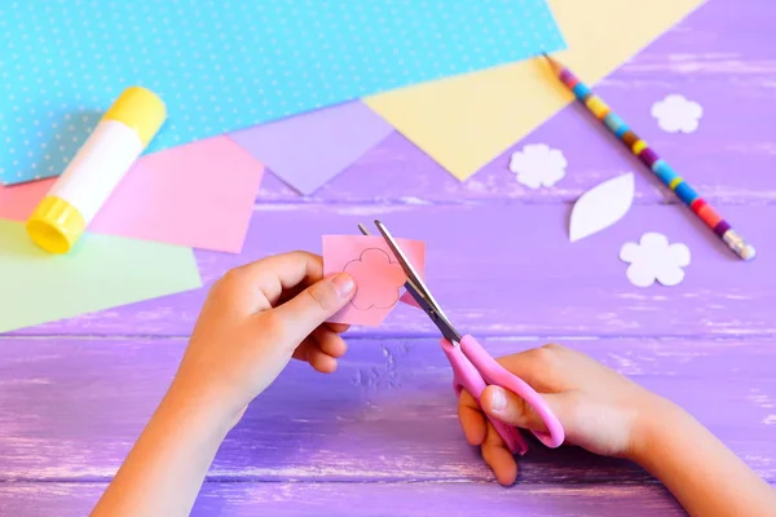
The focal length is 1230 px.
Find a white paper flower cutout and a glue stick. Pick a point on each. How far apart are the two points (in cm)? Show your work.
White paper flower cutout: pixel (655, 260), depth ≈ 71.5 cm
Glue stick: pixel (96, 169), depth ≈ 72.7 cm
Offset across the image ≈ 33.2 cm
Depth offset = 72.7 − 71.5 = 1.2 cm
Total distance = √(offset across the image² + depth offset²) = √(33.2² + 1.2²) = 33.2 cm
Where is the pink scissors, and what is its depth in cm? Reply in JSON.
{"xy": [475, 361], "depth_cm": 62.0}
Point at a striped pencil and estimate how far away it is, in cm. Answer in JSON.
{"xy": [653, 160], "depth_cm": 74.1}
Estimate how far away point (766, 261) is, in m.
0.714
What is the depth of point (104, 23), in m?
0.811
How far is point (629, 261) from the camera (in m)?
0.716
